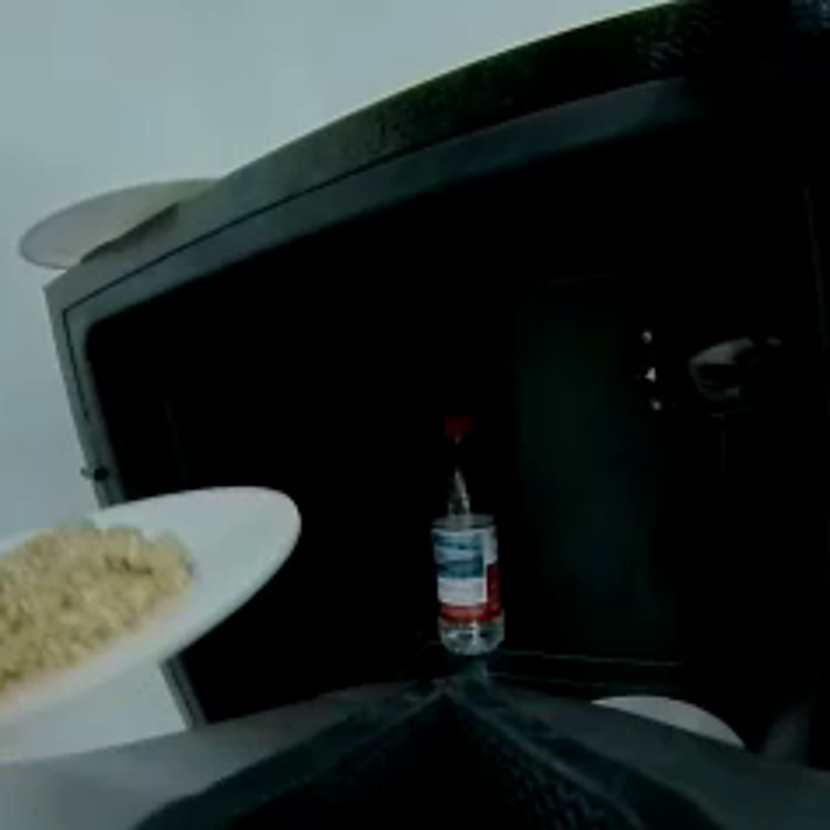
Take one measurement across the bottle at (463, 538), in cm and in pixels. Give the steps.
Real span ≈ 22.6 cm
Opposite edges: (454, 418), (473, 655)
Span in the image = √((473 - 454)² + (655 - 418)²) = 238 px
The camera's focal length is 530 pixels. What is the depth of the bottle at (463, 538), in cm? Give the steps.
Depth = focal length · real span / span in the image = 530 · 22.6 / 238 = 50.3 cm
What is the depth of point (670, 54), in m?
0.111
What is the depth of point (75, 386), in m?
0.258
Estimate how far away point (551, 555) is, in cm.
47.3
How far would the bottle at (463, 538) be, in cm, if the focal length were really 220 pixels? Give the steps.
Depth = focal length · real span / span in the image = 220 · 22.6 / 238 = 20.9 cm
